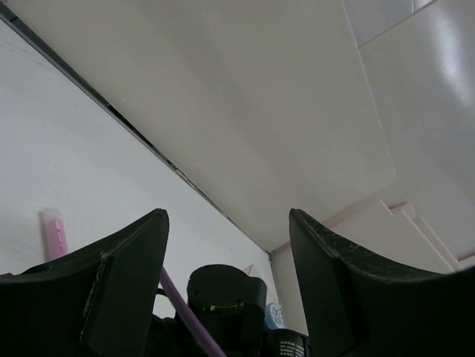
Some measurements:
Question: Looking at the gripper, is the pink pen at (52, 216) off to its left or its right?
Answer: left

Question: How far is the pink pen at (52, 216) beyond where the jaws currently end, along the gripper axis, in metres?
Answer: 0.139 metres

